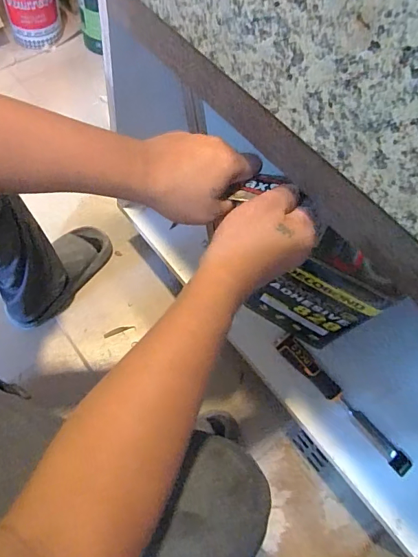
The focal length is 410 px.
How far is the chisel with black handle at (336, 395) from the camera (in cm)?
68.7
